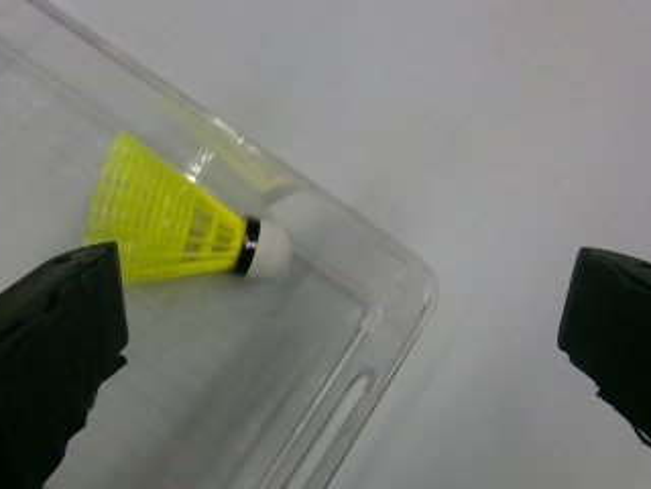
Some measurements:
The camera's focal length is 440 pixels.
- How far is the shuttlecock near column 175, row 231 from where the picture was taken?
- Roughly 7.3 inches.
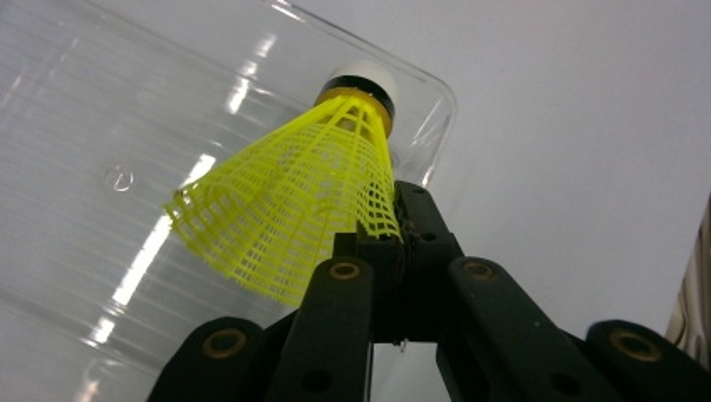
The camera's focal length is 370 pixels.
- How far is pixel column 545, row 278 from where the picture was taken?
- Roughly 8.0 inches.
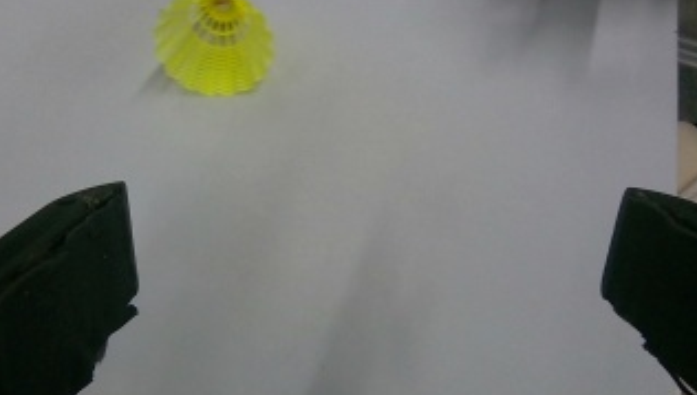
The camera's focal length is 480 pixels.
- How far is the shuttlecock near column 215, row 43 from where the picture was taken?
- Roughly 10.4 inches.
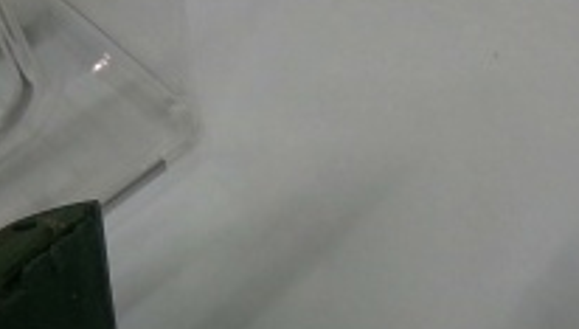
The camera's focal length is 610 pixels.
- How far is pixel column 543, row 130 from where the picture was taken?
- Roughly 6.1 inches.
